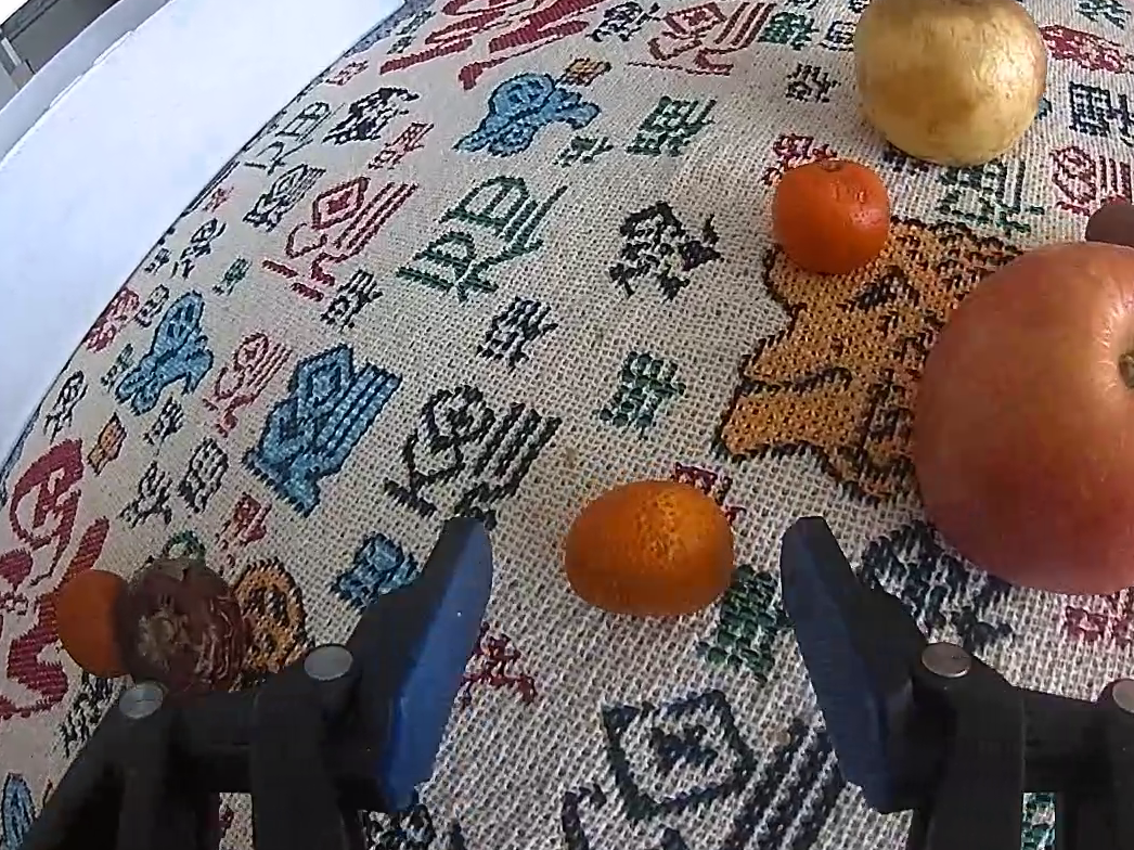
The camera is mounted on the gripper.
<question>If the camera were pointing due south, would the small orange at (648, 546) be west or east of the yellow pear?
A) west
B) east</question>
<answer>B</answer>
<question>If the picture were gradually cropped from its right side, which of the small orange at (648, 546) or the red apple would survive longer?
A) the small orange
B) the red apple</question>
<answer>A</answer>
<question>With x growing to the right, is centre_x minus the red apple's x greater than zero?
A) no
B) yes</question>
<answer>A</answer>
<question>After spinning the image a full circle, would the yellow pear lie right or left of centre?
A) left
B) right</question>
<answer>B</answer>
